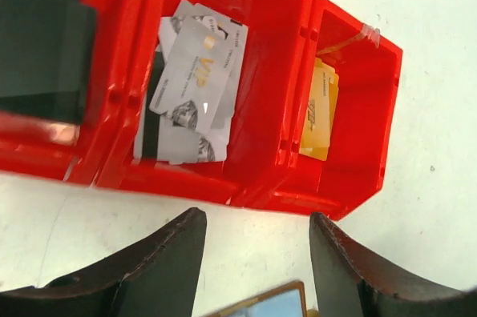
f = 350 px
Input: Left or right of the claw is the gold card located at 320,110? Answer in JSON.
Output: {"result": "right"}
Input: does the gripper need to shift left to line up with the red tray located at 170,180
Answer in JSON.
Output: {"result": true}
Input: How far past the fingertips, in the pointing direction, is the gold card located at 320,110? Use inches. A rough figure will do. Answer in JSON.
Output: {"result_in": 8}
